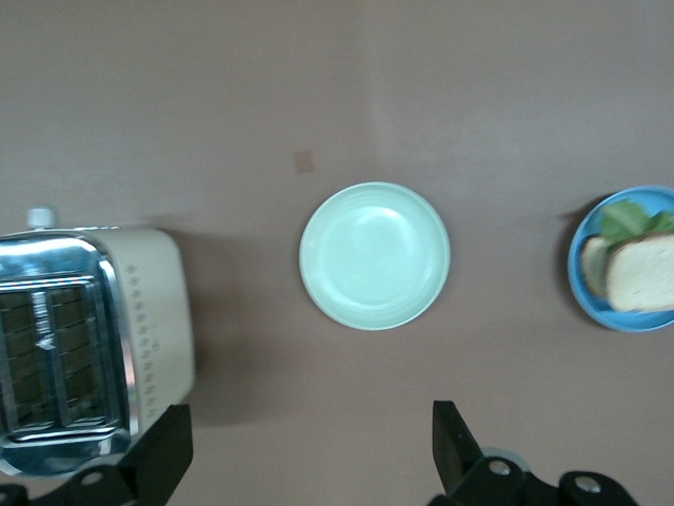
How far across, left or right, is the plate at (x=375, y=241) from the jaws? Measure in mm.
The side-to-side move that centers the gripper on the plate at (x=375, y=241) is 58 mm right.
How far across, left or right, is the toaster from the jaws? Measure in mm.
The side-to-side move that centers the gripper on the toaster is 229 mm left.
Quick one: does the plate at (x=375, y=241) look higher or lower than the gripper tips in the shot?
The plate at (x=375, y=241) is higher in the shot.
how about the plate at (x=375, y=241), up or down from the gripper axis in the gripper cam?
To point right at the plate at (x=375, y=241), the image-frame shift for the gripper is up.
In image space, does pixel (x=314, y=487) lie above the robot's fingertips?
No.
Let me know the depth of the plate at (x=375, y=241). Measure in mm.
The depth of the plate at (x=375, y=241) is 562 mm.
